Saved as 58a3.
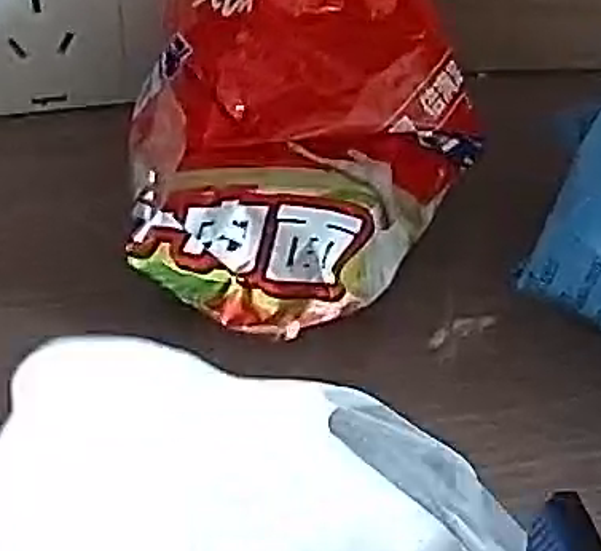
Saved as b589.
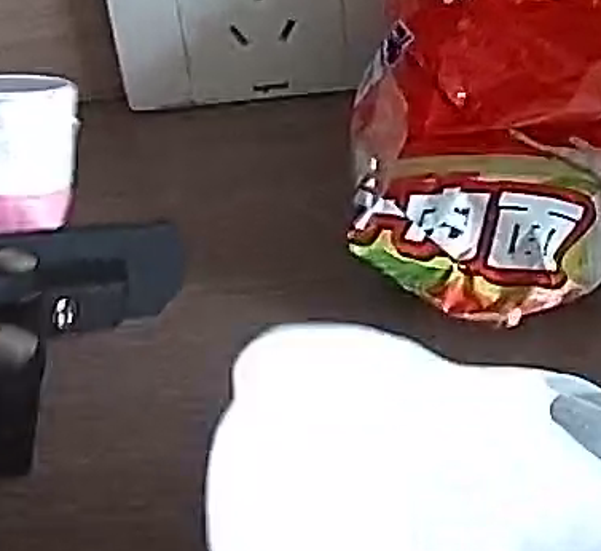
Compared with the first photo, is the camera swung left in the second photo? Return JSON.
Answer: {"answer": "yes"}
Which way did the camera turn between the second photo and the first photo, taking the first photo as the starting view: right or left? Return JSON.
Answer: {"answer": "left"}
